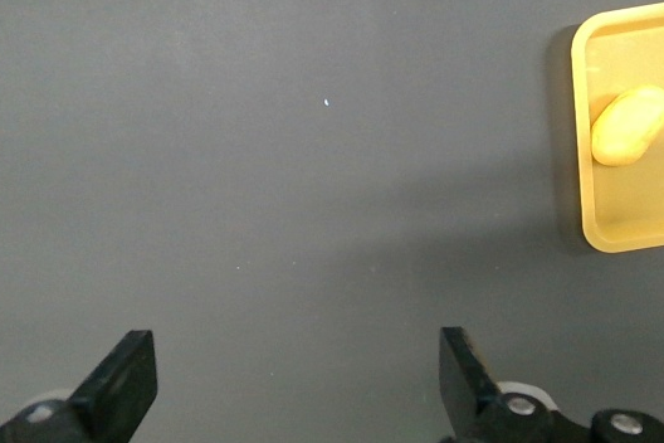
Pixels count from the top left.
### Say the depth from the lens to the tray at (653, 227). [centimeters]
55 cm

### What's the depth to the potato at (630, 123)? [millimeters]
488 mm

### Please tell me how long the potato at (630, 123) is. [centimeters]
9 cm

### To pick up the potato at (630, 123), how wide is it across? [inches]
2 in

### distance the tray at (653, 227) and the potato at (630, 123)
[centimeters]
14 cm

